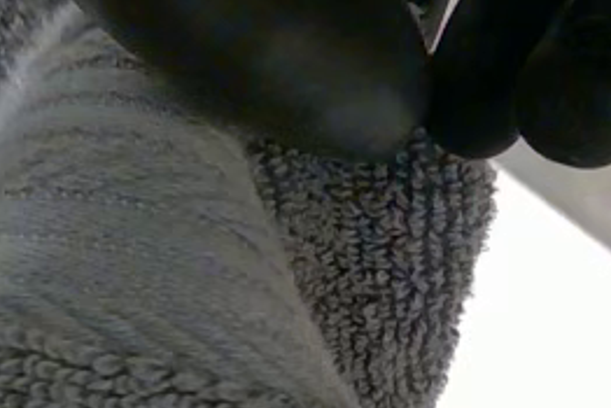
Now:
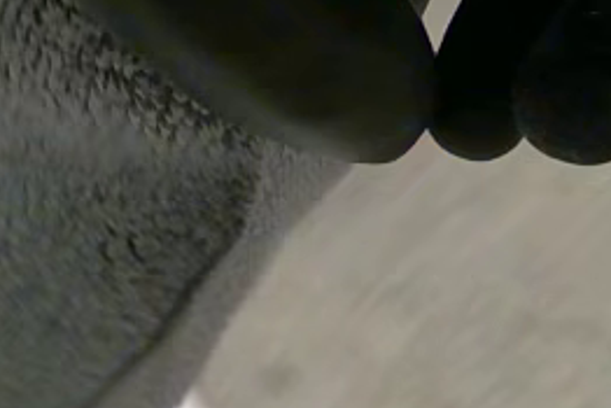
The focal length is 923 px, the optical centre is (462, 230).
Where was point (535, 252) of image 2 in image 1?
out of view
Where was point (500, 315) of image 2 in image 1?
out of view
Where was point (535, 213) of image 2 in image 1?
out of view
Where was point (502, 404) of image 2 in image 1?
out of view
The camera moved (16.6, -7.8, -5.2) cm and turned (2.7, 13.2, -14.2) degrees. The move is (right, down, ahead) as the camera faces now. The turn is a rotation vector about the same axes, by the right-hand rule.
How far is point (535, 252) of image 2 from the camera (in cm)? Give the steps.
Match in image 1: out of view, so can't triangulate
Estimated depth ≈ 68.6 cm
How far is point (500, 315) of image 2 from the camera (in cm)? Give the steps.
Match in image 1: out of view, so can't triangulate
Estimated depth ≈ 69.4 cm
